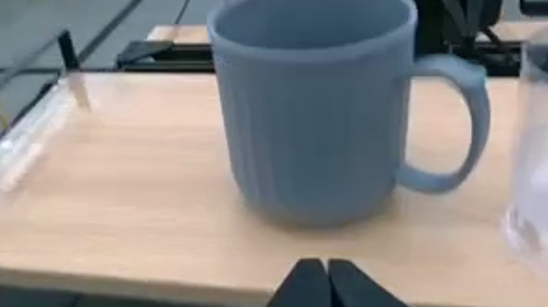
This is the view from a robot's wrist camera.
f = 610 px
<question>Tell me how far into the scene the spot at pixel column 507, row 198 sits, measured from the camera. (Unit: meters)</question>
<answer>0.28 m</answer>
<question>How far back from the lens is the spot at pixel column 543, row 185 (meters)?</question>
<answer>0.24 m</answer>
<question>Give the depth of the spot at pixel column 384, row 278 relative to the camera. (Unit: meters)</question>
<answer>0.25 m</answer>
<question>Is the spot at pixel column 356, row 36 in excess of 0.12 m from the lens? Yes or no?</question>
<answer>yes</answer>
<question>What is the depth value of the spot at pixel column 84, row 99 (meters)?</question>
<answer>0.41 m</answer>
